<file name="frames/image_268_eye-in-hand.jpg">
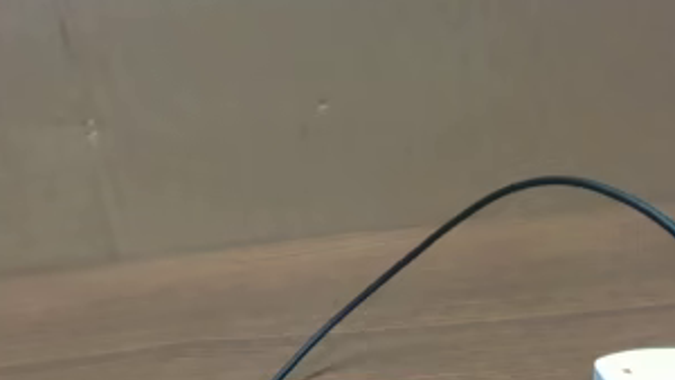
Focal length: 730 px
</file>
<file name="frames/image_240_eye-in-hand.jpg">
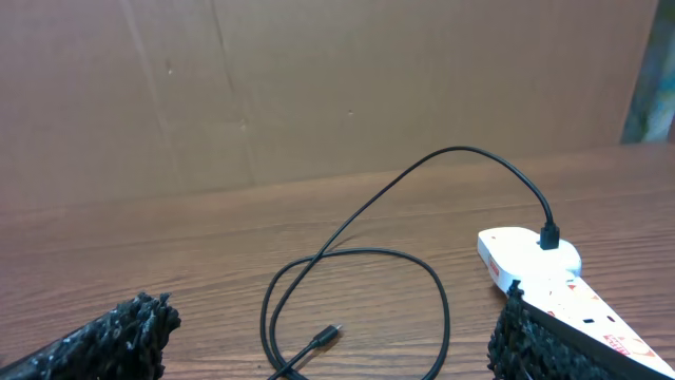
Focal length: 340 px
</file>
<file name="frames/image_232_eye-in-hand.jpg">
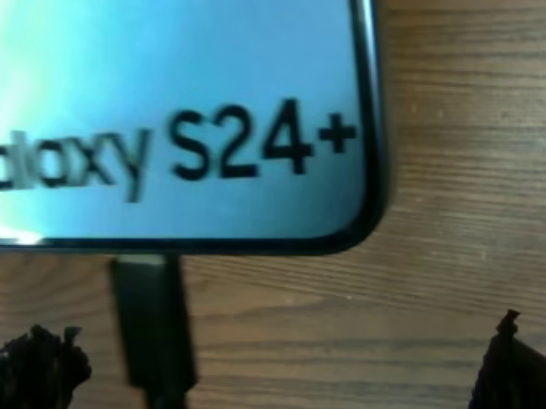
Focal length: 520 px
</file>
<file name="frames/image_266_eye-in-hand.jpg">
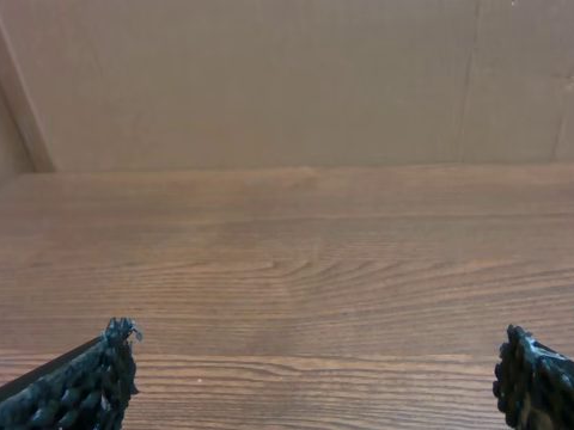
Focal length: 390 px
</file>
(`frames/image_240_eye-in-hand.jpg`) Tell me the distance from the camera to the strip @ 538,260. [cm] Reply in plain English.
29.0 cm, roughly.

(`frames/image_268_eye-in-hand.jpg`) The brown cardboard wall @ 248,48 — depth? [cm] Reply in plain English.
58.8 cm.

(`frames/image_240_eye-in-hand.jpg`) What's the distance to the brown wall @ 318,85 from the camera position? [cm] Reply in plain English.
Estimated at 57.6 cm.

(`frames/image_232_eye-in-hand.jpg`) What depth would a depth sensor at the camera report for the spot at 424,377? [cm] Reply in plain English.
25.5 cm or so.

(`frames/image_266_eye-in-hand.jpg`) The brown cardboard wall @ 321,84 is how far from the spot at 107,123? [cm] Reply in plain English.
34.5 cm or so.

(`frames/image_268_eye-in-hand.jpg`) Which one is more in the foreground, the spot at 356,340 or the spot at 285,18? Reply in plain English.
That would be the spot at 356,340.

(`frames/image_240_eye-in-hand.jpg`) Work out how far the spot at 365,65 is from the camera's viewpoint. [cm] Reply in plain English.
Roughly 56.2 cm.

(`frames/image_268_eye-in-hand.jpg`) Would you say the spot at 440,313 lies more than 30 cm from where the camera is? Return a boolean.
true

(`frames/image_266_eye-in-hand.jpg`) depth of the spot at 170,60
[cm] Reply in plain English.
The depth is 57.9 cm.

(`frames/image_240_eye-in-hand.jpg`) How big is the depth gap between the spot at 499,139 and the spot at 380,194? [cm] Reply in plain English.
Just about 11.6 cm.

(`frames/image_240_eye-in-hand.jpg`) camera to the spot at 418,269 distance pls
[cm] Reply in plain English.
37.9 cm, roughly.

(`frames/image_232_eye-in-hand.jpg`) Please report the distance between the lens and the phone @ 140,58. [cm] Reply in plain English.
Close to 6.5 cm.

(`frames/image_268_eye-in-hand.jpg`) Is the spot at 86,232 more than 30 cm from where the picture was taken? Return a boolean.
true

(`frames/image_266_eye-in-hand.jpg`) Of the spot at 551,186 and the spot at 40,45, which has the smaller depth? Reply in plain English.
The spot at 551,186, it seems.

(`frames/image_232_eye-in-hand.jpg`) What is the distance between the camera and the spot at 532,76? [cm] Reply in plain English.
It's roughly 23.4 cm from the lens.

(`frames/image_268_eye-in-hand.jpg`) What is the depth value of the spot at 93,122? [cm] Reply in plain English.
That's 60.0 cm.

